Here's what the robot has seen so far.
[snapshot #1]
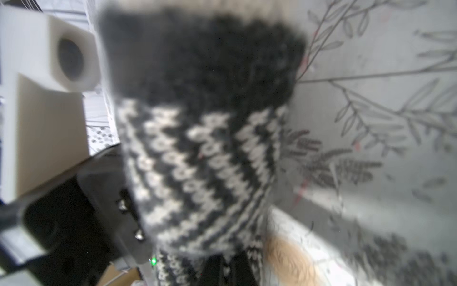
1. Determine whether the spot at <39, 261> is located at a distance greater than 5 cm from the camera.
Yes
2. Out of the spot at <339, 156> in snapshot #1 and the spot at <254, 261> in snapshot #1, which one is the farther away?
The spot at <254, 261> in snapshot #1
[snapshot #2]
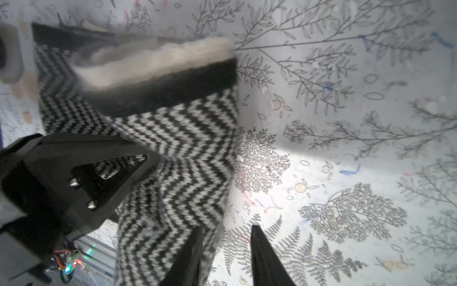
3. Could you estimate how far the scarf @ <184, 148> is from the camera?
11.1 cm
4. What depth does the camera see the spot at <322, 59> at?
11.3 cm
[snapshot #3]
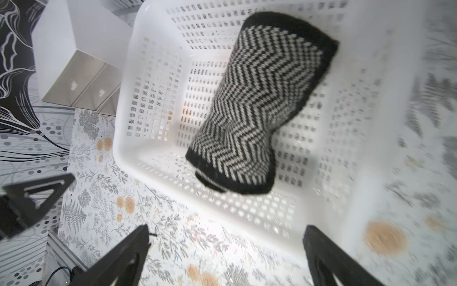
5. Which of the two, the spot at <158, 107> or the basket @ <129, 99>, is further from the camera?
The spot at <158, 107>
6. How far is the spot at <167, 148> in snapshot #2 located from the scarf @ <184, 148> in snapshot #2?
1.2 cm
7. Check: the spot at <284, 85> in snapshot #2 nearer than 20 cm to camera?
Yes
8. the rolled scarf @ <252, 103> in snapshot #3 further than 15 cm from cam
Yes
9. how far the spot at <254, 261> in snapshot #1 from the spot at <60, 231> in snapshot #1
10.3 cm
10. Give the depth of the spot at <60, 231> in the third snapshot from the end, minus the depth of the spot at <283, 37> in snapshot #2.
-3.8 cm
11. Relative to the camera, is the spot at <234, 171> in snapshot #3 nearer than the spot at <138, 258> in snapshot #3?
No
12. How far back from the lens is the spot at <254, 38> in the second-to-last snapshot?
12.2 cm
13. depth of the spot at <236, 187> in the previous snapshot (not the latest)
16.4 cm
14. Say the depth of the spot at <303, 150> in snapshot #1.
8.5 cm
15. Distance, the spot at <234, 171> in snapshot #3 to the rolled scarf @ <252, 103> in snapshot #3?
7.9 cm
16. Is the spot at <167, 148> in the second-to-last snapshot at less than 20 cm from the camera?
Yes
